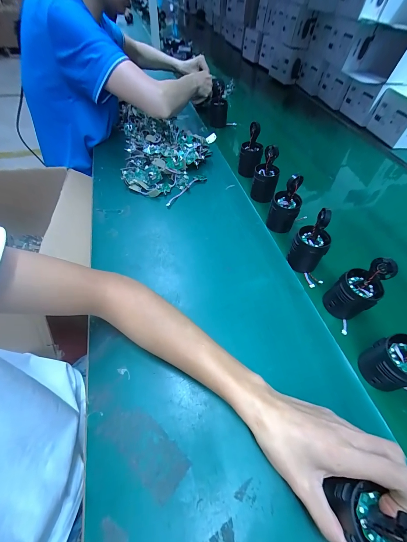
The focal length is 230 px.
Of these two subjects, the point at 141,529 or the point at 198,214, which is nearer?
the point at 141,529

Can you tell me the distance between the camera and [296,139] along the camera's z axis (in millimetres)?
1057

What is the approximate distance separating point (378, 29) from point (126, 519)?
1.268m

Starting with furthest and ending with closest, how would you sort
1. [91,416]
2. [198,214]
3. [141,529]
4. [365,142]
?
1. [365,142]
2. [198,214]
3. [91,416]
4. [141,529]

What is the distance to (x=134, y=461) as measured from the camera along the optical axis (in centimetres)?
25.4

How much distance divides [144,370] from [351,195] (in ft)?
3.736

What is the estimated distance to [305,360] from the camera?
32.0 centimetres

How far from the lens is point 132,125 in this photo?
0.684m

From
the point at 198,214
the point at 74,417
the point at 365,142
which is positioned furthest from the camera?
the point at 365,142

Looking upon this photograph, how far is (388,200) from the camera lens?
39.47 inches

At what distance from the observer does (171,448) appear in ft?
0.861

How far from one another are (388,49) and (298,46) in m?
0.371

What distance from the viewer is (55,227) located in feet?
2.566

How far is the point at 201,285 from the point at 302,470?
261mm

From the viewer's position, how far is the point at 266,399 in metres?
0.252

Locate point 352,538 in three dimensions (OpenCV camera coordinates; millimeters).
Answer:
(123, 221, 191)

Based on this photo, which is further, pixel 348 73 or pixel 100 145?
pixel 348 73

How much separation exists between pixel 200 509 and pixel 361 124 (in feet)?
3.490

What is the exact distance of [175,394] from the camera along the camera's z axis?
29.5 cm

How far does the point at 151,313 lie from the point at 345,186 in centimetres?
105.1

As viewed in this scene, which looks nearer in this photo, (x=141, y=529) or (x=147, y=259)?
(x=141, y=529)

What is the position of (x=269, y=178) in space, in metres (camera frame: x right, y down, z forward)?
(0.140, -0.197, 0.491)

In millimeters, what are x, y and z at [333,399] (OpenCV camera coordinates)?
(161, 160, 287)
